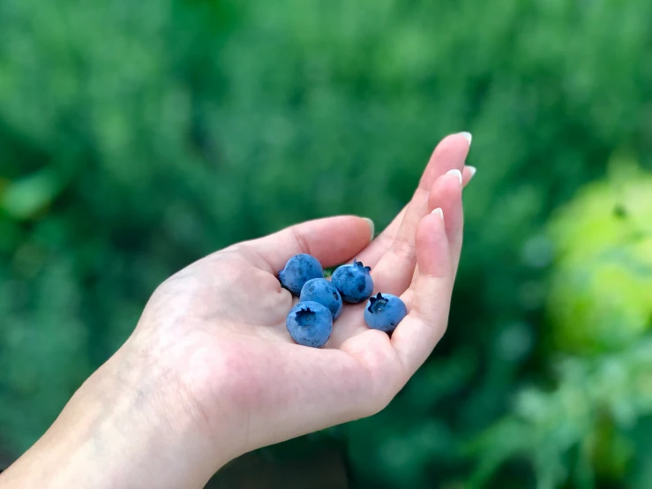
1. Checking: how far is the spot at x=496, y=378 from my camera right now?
Roughly 0.366 metres.
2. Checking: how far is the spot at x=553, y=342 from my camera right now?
Roughly 0.371 metres.
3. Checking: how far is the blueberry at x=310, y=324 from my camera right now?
Roughly 0.300 metres.
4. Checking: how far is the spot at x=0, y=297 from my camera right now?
Roughly 0.392 metres.
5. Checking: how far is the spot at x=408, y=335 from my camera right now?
Roughly 0.300 metres.
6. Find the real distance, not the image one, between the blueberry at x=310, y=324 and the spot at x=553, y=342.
Roughly 0.124 metres.
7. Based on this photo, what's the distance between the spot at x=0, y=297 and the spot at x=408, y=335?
Roughly 0.196 metres.
